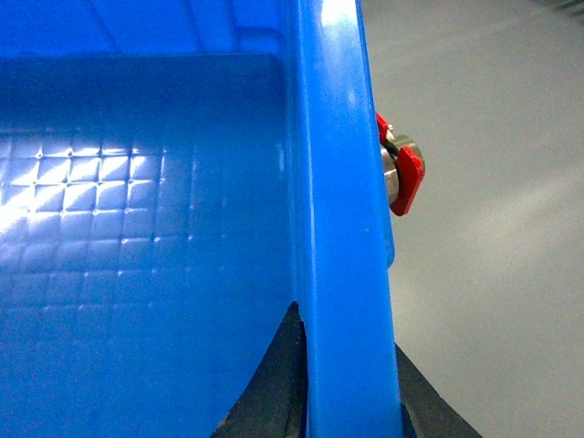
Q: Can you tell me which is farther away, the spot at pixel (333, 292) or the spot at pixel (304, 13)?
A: The spot at pixel (304, 13).
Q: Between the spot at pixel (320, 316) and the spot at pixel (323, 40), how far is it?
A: 62 mm.
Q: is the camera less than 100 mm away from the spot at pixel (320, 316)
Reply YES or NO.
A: YES.
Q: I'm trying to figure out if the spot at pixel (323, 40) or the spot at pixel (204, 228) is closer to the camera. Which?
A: The spot at pixel (323, 40).
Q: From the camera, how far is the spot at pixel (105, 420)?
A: 202 mm.
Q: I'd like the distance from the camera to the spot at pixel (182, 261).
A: 222 mm.
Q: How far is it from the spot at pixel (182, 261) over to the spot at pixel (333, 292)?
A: 172 mm.
